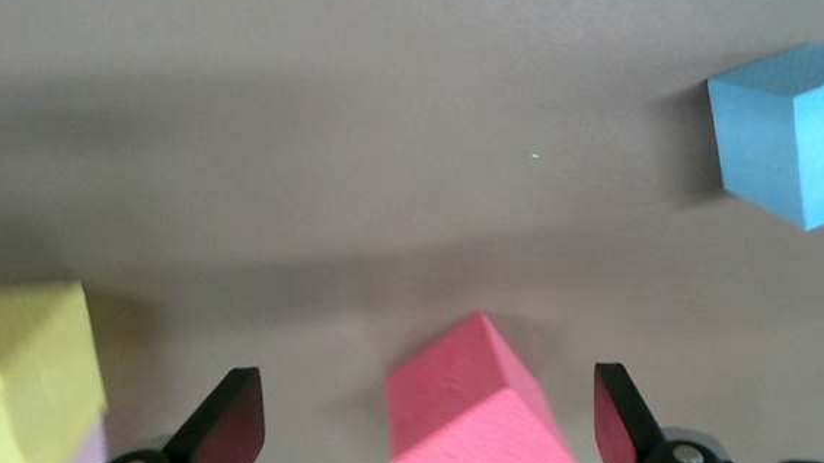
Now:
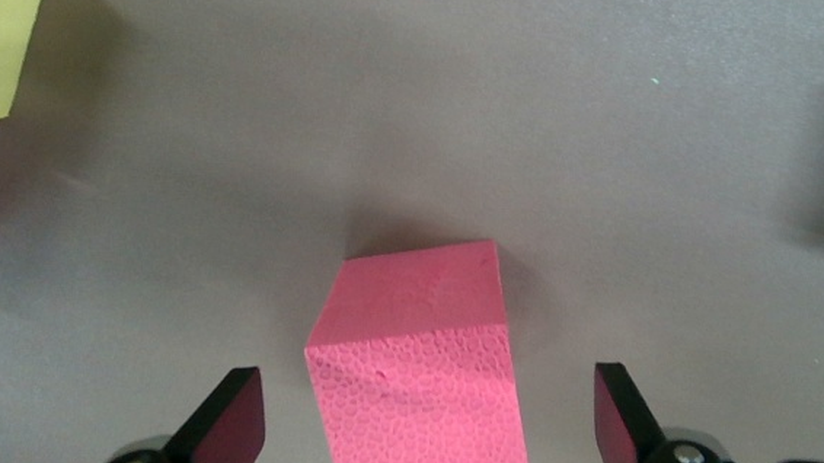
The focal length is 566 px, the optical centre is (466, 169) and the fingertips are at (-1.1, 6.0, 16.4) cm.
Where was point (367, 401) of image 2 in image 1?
out of view
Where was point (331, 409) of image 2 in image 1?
out of view
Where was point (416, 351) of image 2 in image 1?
[463, 431]
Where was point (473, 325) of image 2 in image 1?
[491, 397]
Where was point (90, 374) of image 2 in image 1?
out of view
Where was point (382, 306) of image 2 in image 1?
[427, 407]
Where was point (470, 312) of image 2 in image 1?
[485, 385]
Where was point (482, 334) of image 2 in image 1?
[499, 400]
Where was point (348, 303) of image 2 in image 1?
[404, 414]
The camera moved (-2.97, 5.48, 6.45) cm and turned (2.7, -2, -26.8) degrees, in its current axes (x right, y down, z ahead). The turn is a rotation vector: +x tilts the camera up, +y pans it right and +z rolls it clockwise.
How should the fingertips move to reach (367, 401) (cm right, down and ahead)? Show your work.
In image 1: out of view, so can't triangulate
Depth by eye ≈ 16.1 cm
Right of the camera = (x − centre x) × depth ÷ focal length = (367 − 466) × 16.1 ÷ 566 = -2.8 cm
Down from the camera = (y − centre y) × depth ÷ focal length = (401 − 169) × 16.1 ÷ 566 = 6.6 cm
Offset = (right, down, depth) − fingertips = (-2.8, 6.6, 16.1) − (-1.1, 6.0, 16.4) = (-1.7, 0.6, -0.3) cm
Between the fingers? yes
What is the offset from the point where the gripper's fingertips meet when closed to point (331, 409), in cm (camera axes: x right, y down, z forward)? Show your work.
In image 1: out of view, so can't triangulate
Depth by eye ≈ 16.1 cm
Right of the camera = (x − centre x) × depth ÷ focal length = (331 − 466) × 16.1 ÷ 566 = -3.8 cm
Down from the camera = (y − centre y) × depth ÷ focal length = (409 − 169) × 16.1 ÷ 566 = 6.8 cm
Offset = (right, down, depth) − fingertips = (-3.8, 6.8, 16.1) − (-1.1, 6.0, 16.4) = (-2.7, 0.8, -0.3) cm
Between the fingers? maybe
